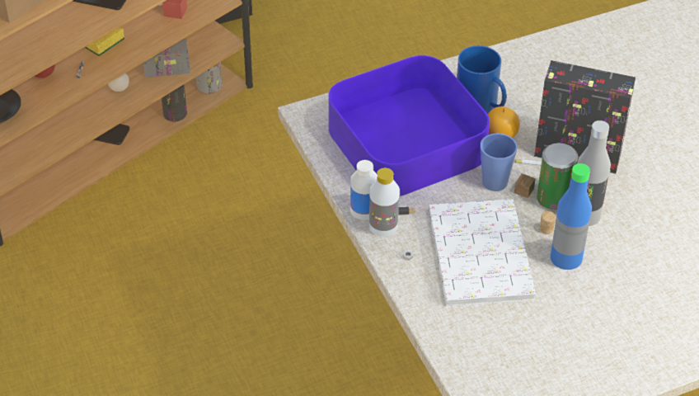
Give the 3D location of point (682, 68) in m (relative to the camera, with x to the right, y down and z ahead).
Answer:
(0.699, -0.273, 3.128)

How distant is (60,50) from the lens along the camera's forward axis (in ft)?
11.86

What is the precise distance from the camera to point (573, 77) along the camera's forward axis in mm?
2800

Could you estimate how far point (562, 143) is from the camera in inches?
113.91

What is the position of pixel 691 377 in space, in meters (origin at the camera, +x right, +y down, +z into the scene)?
(0.591, 0.309, 2.569)

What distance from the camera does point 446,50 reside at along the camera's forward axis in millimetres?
4328

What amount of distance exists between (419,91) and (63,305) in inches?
44.83

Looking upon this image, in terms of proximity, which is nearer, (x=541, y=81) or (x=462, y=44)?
(x=541, y=81)

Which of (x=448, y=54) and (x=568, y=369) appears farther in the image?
(x=448, y=54)

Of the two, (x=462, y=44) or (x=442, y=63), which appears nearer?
(x=442, y=63)

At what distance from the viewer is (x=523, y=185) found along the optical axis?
112.05 inches

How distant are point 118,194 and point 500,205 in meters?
1.42

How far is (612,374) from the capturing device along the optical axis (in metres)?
2.57

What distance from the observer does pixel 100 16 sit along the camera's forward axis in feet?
12.15

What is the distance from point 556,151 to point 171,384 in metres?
1.20

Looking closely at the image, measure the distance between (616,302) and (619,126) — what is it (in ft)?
1.16

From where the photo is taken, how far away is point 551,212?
9.139ft
